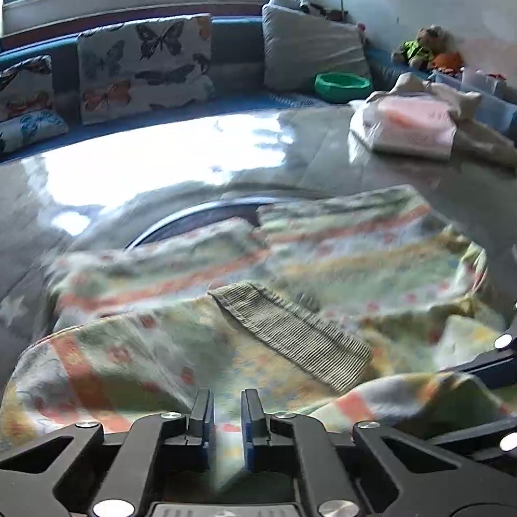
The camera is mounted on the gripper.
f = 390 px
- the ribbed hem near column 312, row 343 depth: 0.210 m
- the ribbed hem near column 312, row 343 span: 0.095 m
